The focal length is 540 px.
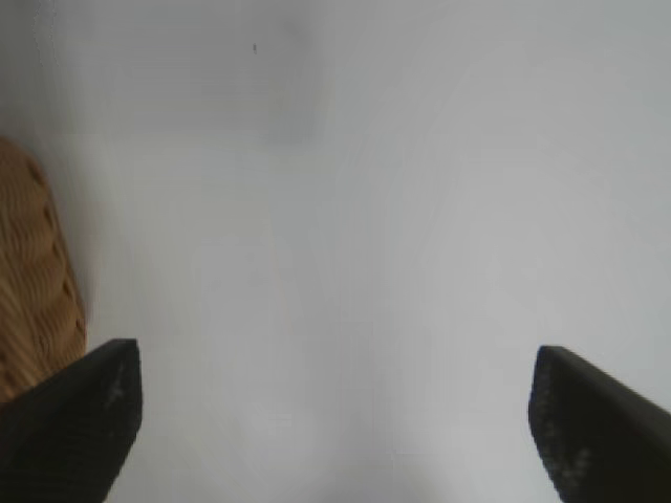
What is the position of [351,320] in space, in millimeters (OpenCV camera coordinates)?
(7, 45, 298)

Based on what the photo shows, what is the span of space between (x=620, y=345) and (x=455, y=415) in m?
0.099

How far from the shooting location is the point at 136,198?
282mm

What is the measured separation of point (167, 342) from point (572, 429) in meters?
0.243

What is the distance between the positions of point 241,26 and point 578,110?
0.563 ft

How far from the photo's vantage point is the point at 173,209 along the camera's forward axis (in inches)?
11.17

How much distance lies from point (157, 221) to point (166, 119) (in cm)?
5.3

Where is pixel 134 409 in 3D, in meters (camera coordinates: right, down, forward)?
(-0.044, 0.037, 0.117)

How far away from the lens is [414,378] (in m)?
0.306

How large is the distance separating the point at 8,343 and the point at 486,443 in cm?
25.1

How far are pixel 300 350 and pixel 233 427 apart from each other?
0.062 m

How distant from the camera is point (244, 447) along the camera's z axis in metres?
0.317

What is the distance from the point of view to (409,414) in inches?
12.26

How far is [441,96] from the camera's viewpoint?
27.0 centimetres

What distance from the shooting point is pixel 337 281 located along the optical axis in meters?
0.293

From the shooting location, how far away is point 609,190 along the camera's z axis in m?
0.281

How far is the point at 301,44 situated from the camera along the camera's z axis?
0.264m

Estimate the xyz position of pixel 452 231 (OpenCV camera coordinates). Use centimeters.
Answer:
(6.0, -0.5, 28.6)
